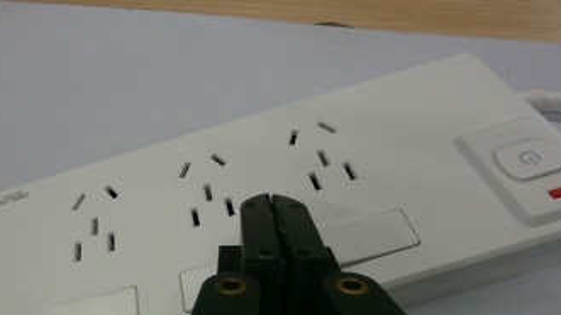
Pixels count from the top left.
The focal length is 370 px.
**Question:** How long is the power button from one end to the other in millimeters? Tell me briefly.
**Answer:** About 19 millimeters, I think.

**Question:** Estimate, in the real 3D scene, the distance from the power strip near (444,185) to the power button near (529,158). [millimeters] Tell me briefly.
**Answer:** roughly 27 millimeters

